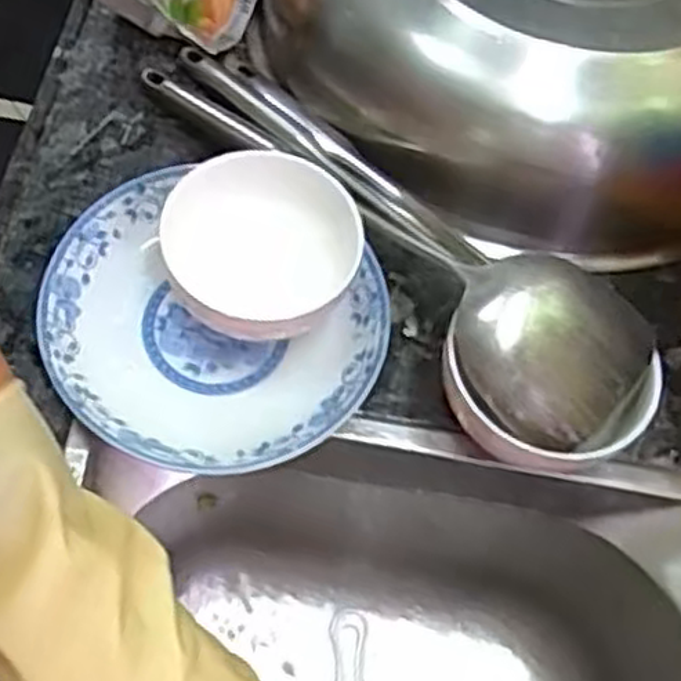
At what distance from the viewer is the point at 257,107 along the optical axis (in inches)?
23.89

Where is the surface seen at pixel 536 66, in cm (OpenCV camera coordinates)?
(11.8, -16.5, 56.0)

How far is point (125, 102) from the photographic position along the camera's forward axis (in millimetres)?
623

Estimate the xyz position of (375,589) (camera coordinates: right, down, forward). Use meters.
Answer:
(0.023, 0.175, 0.686)

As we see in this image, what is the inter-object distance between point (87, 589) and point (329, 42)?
40.9 cm

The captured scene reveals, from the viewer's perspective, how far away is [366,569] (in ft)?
2.214

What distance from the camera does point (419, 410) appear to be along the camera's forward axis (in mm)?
550

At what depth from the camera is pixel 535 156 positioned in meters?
0.574

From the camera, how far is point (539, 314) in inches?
19.86

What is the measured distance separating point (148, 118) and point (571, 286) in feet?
0.991

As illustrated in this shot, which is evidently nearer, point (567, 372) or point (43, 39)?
point (567, 372)

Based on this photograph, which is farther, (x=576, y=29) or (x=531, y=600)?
(x=531, y=600)

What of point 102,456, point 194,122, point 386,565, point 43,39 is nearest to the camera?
point 102,456

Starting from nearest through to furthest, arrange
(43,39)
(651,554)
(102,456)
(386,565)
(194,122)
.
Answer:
(102,456), (651,554), (194,122), (386,565), (43,39)

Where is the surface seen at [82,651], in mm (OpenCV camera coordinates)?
(-93, 111, 340)

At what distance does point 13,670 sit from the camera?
334mm

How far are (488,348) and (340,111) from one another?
0.211 m

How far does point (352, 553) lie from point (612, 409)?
0.789 feet

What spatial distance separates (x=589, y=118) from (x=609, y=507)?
0.232 m

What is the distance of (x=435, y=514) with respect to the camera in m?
0.592

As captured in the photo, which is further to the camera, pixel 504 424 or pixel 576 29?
pixel 576 29

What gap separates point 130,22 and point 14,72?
1118 millimetres

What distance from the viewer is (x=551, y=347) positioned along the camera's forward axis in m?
0.499
